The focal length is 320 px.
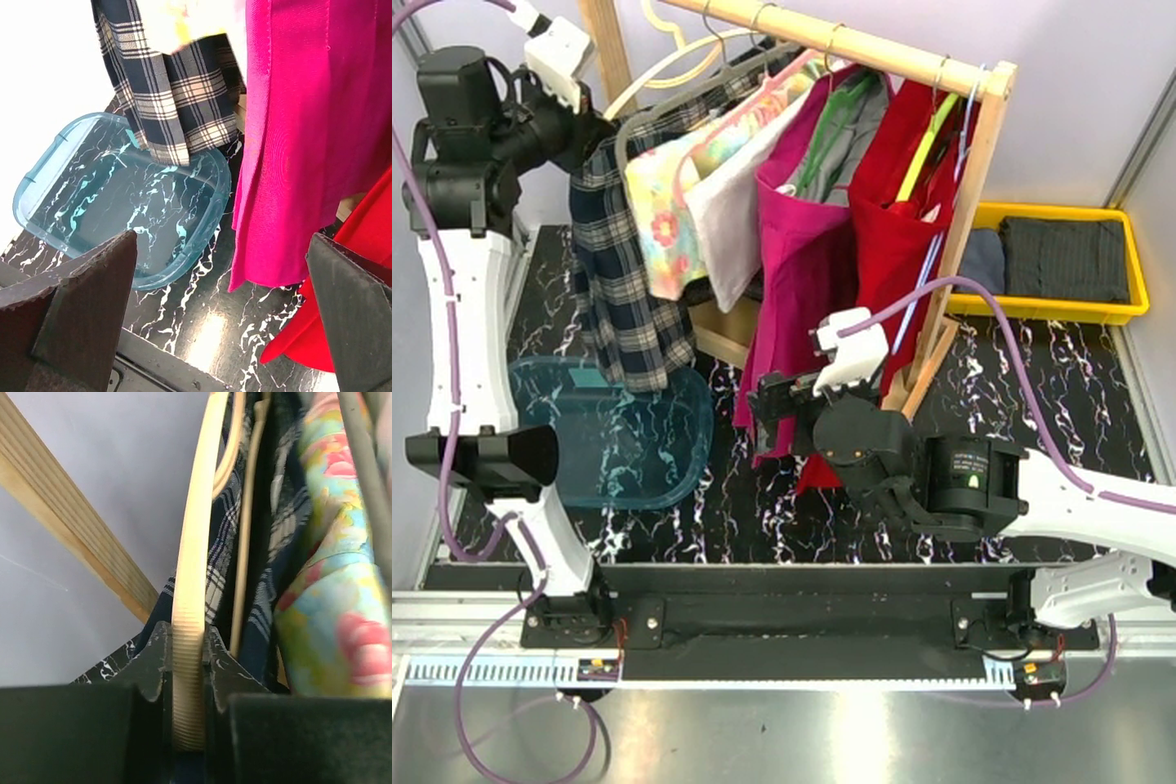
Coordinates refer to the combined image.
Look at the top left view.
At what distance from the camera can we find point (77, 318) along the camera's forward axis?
0.094 meters

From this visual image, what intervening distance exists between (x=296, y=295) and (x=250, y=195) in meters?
0.266

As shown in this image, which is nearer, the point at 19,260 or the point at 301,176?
the point at 301,176

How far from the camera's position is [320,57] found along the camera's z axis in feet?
0.603

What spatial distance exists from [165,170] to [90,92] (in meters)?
0.314

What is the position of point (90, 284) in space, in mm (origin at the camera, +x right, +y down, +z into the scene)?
(-33, 28, 103)

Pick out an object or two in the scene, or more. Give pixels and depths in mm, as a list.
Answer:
- bright magenta garment (309, 121): 205 mm

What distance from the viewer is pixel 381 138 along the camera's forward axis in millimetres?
314

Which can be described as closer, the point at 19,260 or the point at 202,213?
the point at 202,213

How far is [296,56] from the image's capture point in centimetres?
17.7

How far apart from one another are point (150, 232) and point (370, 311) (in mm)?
501

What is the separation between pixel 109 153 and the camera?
68.0cm

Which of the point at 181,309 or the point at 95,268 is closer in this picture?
the point at 95,268

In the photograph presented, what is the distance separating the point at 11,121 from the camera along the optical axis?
0.646 meters

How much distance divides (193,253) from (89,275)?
0.334 meters

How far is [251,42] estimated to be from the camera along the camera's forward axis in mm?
166

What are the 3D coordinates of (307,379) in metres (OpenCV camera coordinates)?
(0.143, 0.236, 0.395)

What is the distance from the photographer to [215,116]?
40.8 cm
